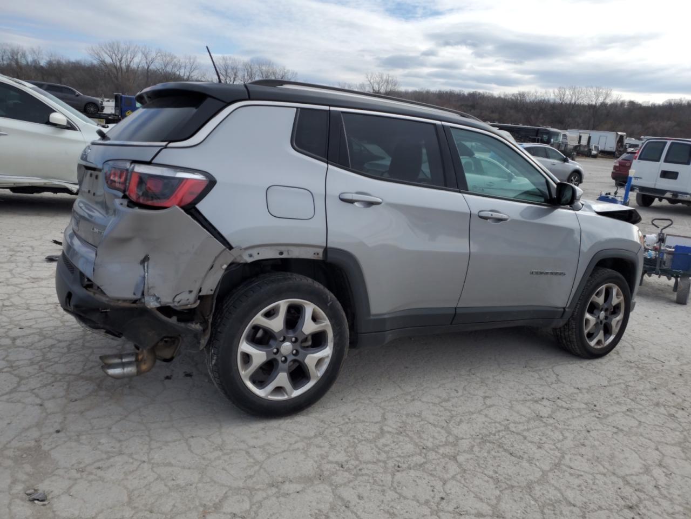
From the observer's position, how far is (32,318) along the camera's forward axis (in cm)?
451

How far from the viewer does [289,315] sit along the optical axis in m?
3.26

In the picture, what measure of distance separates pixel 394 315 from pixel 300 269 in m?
0.67

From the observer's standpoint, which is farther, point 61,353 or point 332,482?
point 61,353

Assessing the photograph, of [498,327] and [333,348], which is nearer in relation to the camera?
[333,348]

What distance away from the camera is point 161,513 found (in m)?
2.44

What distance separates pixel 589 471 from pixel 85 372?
314cm

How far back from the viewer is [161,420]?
3201mm

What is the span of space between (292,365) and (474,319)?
1413 millimetres

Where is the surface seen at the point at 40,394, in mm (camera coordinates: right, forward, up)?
(-1842, 3367, -816)

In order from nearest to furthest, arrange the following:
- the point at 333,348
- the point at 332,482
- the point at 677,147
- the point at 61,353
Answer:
the point at 332,482, the point at 333,348, the point at 61,353, the point at 677,147

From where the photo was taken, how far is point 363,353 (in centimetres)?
443

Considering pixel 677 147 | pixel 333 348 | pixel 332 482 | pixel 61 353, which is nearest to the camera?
pixel 332 482

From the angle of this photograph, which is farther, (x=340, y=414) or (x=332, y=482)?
(x=340, y=414)

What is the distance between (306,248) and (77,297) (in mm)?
1251

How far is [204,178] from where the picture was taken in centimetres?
284

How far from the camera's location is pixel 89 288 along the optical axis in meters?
3.00

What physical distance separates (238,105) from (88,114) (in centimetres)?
3207

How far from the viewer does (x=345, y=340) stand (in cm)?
336

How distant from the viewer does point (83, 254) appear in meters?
3.05

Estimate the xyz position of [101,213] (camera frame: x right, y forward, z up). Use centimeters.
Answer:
(-134, 306, 25)

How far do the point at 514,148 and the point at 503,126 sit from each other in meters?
38.7

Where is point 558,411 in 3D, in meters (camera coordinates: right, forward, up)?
(1.40, 3.68, -1.00)
